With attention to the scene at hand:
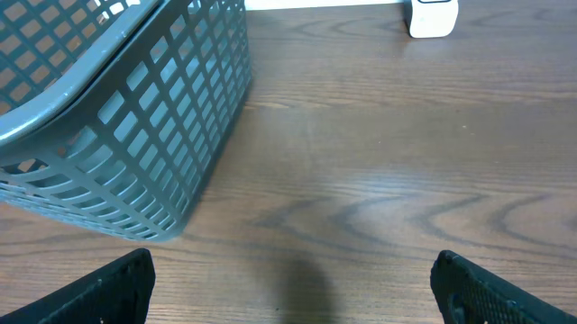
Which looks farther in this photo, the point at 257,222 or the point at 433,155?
the point at 433,155

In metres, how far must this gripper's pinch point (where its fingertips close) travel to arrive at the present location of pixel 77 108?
0.18

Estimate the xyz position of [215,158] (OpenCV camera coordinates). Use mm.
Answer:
(-116, -5, 442)

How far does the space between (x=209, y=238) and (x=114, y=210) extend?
0.14 m

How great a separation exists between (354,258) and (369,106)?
0.883 ft

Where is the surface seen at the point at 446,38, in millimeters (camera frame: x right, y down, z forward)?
(325, -260, 608)

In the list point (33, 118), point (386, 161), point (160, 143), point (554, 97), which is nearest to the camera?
point (33, 118)

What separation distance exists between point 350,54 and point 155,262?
1.680 ft

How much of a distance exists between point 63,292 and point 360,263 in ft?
1.14

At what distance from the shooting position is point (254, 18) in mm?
704

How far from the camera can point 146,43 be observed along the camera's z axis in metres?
0.23

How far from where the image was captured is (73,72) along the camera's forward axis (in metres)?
0.18

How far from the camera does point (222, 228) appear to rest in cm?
40.5

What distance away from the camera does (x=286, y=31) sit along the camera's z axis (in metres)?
0.66

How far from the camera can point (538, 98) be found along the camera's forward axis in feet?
1.64

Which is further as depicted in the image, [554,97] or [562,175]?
[554,97]

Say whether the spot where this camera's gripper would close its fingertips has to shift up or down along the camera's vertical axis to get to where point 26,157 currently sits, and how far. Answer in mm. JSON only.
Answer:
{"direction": "up", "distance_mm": 36}

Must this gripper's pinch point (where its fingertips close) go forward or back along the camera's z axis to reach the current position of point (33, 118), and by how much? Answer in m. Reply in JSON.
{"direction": "forward", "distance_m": 0.064}

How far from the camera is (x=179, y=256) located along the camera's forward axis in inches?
15.24

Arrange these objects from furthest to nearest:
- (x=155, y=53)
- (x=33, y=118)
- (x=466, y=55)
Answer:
(x=466, y=55), (x=155, y=53), (x=33, y=118)

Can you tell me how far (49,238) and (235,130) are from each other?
313 millimetres

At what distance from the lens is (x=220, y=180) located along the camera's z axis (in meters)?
0.45

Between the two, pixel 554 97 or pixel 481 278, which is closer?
pixel 481 278

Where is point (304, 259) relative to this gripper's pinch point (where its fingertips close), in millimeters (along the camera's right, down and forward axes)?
(17, 92, 281)

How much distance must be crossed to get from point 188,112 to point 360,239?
0.27 m

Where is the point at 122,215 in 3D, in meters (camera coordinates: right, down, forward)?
(-0.177, 0.056, 0.304)

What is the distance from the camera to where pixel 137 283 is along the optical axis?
9.2 centimetres
